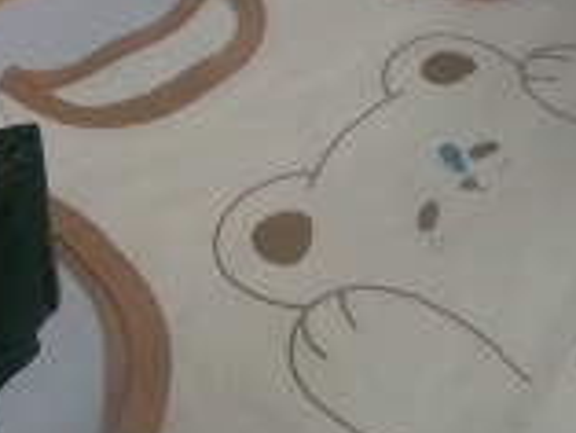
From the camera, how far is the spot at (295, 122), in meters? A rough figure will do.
0.31 m.
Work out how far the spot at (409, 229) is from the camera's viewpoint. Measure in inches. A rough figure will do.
11 in.
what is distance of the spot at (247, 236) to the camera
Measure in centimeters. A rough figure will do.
28 cm.
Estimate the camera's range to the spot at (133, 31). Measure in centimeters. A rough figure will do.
36 cm.
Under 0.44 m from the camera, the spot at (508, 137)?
Yes.
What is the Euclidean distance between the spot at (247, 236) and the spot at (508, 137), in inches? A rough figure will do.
4 in.
